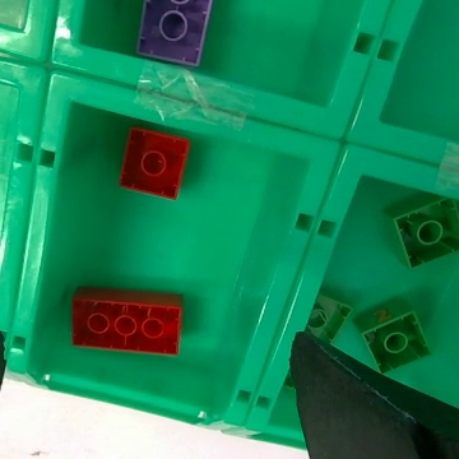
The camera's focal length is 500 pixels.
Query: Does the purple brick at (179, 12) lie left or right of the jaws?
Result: Right.
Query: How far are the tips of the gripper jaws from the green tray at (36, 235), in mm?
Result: 96 millimeters.
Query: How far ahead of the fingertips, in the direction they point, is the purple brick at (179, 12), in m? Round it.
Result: 0.17 meters.
